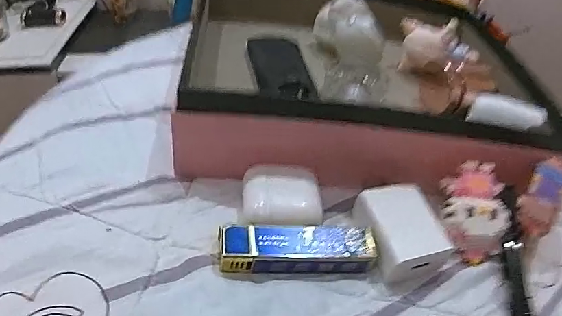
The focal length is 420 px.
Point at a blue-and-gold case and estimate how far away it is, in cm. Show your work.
Pixel: (246, 248)
Endpoints: (297, 272), (298, 226)
Apparent span = sqrt((298 - 297)**2 + (272 - 226)**2) = 46 px
Real span ~ 2.3 cm
Distance = focal length * real span / apparent span = 420 * 2.3 / 46 = 21.0 cm
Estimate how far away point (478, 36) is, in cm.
35.2
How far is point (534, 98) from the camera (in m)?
0.27
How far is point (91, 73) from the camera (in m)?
0.33
